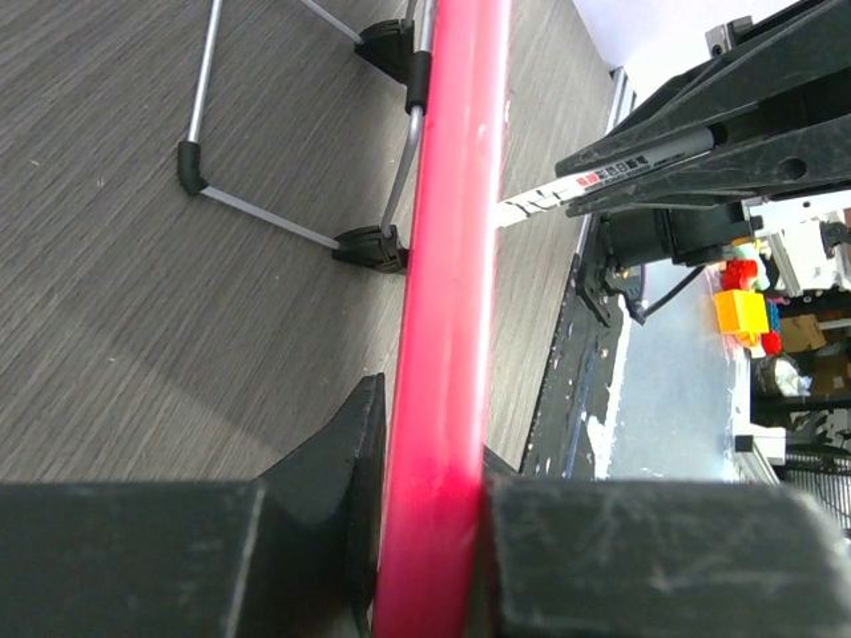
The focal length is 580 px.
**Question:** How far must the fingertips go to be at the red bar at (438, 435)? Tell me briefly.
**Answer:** The distance separating the red bar at (438, 435) from the fingertips is 8.6 centimetres.

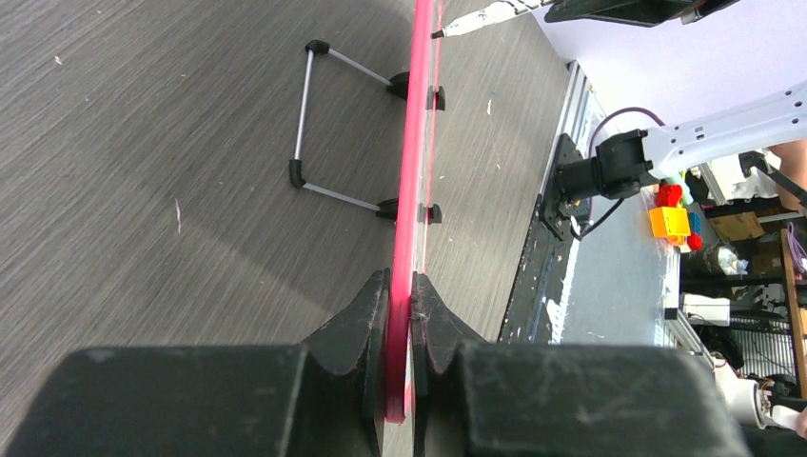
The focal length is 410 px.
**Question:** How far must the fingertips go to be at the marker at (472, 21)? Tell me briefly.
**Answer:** The distance separating the marker at (472, 21) from the fingertips is 14.7 centimetres.

